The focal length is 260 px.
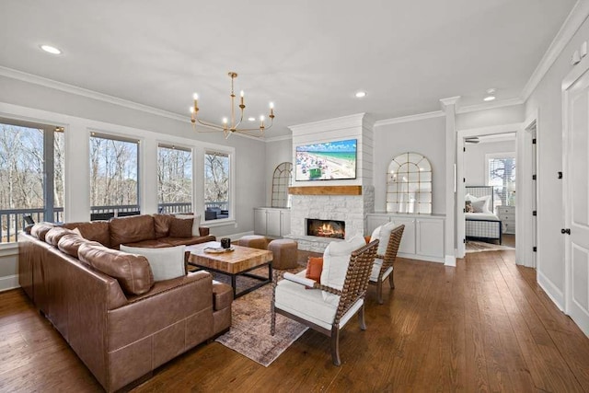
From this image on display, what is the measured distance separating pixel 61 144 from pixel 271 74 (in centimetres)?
352

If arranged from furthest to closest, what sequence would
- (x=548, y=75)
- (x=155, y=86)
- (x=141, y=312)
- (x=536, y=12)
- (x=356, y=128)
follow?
(x=356, y=128)
(x=155, y=86)
(x=548, y=75)
(x=536, y=12)
(x=141, y=312)

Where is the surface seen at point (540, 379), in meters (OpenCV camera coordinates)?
(1.73, 1.28, 1.85)

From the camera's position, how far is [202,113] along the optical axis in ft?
17.9

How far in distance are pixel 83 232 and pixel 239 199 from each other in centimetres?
363

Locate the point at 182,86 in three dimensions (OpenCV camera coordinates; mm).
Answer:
(-1694, -1673, 3990)

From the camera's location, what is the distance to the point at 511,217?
25.2 feet

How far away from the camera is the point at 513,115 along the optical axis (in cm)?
461

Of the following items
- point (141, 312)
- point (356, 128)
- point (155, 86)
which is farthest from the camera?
point (356, 128)

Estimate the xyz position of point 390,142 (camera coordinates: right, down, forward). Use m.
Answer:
(2.13, -1.20, 5.84)

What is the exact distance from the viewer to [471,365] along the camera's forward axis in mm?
1998

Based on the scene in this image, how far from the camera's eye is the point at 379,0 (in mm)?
2203

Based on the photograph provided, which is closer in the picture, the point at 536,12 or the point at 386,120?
the point at 536,12

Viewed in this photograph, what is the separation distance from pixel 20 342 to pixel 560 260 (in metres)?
5.47

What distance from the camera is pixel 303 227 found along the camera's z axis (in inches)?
246

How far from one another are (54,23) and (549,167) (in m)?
5.64

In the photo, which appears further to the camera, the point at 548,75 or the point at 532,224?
the point at 532,224

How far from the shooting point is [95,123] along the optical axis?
4348 mm

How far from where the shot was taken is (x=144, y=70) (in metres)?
3.46

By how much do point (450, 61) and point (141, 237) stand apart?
528cm

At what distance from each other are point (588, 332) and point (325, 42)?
145 inches

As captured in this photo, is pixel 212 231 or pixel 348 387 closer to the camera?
pixel 348 387

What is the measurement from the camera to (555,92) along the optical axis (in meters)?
3.07
